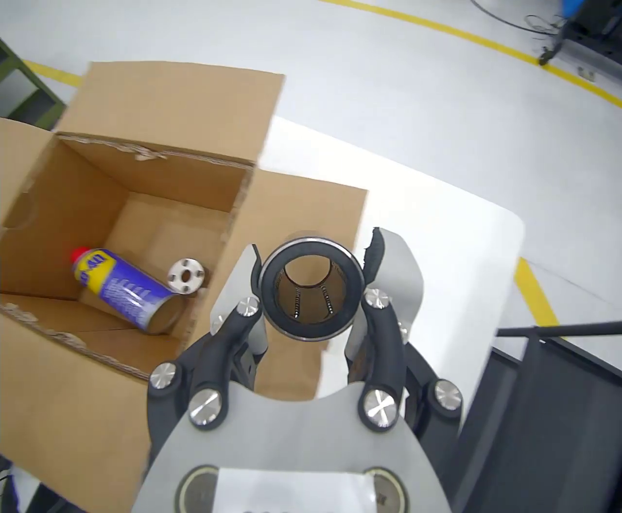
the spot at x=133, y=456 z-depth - 17.9 centimeters
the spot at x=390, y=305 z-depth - 8.5 centimeters
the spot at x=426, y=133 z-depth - 122.2 centimeters
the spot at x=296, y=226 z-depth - 22.4 centimeters
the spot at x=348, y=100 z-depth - 133.5 centimeters
